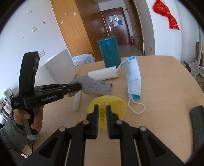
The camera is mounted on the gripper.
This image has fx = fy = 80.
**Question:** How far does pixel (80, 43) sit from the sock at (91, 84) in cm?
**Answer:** 159.8 cm

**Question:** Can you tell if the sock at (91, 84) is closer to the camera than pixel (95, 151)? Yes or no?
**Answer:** no

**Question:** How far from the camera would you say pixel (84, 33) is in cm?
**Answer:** 127.6 cm

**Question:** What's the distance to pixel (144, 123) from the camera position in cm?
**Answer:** 14.3 cm

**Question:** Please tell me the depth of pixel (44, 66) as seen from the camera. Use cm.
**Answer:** 21.8 cm

